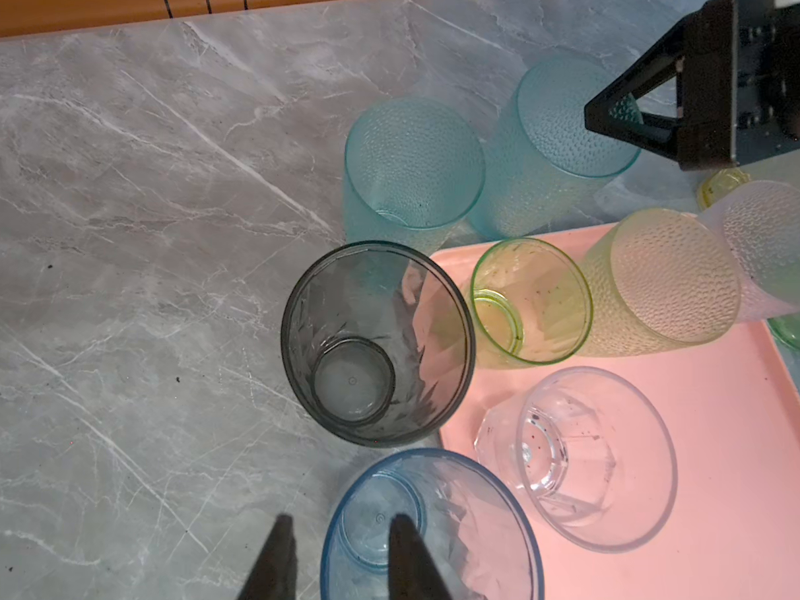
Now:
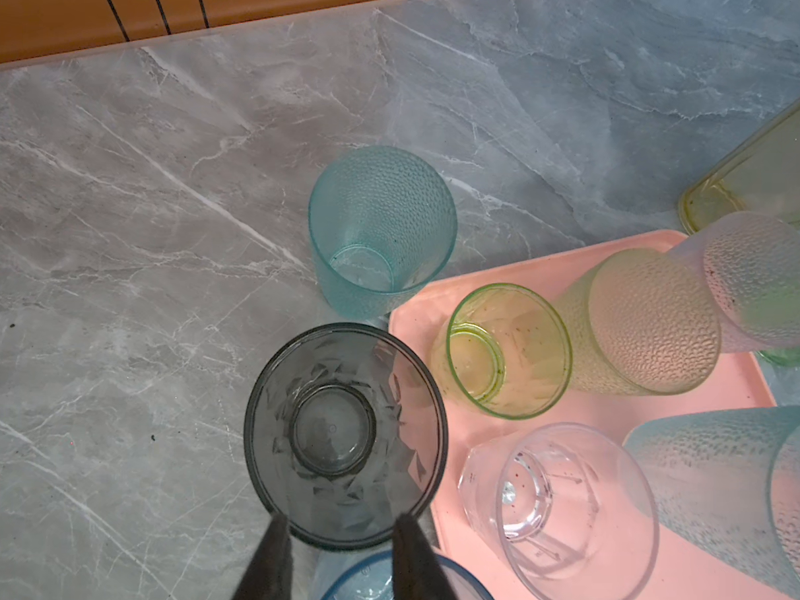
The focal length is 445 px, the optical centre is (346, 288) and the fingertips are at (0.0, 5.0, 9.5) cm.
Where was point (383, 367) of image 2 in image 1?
[408, 310]
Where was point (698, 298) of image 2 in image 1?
[718, 256]
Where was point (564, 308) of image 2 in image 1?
[584, 264]
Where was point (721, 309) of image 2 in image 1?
[742, 268]
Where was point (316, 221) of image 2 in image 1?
[350, 161]
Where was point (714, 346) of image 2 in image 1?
[734, 297]
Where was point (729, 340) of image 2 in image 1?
[748, 301]
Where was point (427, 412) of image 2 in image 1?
[450, 350]
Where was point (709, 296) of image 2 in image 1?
[729, 255]
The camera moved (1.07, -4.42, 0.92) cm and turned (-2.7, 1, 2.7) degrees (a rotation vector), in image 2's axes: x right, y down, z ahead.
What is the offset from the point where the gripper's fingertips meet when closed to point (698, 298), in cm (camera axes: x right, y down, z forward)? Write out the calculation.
In image 1: (718, 256)
Lens distortion: small
Without the rotation = (718, 256) rotated by (2.7, -1, -2.7) degrees = (705, 218)
Parallax in y = 218 − 298 = -80 px
Pixels from centre = 218 − 288 = -70 px
Depth = (focal length × move down − pixels from centre × move ahead) ÷ parallax = (445 × (-4.42) − (-70) × 0.92) ÷ (-80) = (-1966.9 − (-64.4)) ÷ (-80) = -1902.5 ÷ (-80) = 23.8 cm
Right of the camera = (x − centre x) × depth ÷ focal length = (698 − 346) × 23.8 ÷ 445 = 18.8 cm
Down from the camera = (y − centre y) × depth ÷ focal length = (298 − 288) × 23.8 ÷ 445 = 0.5 cm
From the fingertips = (right, down, depth) − fingertips = (18.8, 0.5, 23.8) − (0.0, 5.0, 9.5) = (18.8, -4.5, 14.3) cm
Between the fingers? no
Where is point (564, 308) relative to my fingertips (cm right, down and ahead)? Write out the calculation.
In image 1: (584, 264)
Lens distortion: small
Without the rotation = (584, 264) rotated by (2.7, -1, -2.7) degrees = (573, 232)
Parallax in y = 232 − 308 = -76 px
Pixels from centre = 232 − 288 = -56 px
Depth = (focal length × move down − pixels from centre × move ahead) ÷ parallax = (445 × (-4.42) − (-56) × 0.92) ÷ (-76) = (-1966.9 − (-51.52)) ÷ (-76) = -1915.38 ÷ (-76) = 25.2 cm
Right of the camera = (x − centre x) × depth ÷ focal length = (564 − 346) × 25.2 ÷ 445 = 12.3 cm
Down from the camera = (y − centre y) × depth ÷ focal length = (308 − 288) × 25.2 ÷ 445 = 1.1 cm
From the fingertips = (right, down, depth) − fingertips = (12.3, 1.1, 25.2) − (0.0, 5.0, 9.5) = (12.3, -3.9, 15.7) cm
Between the fingers? no
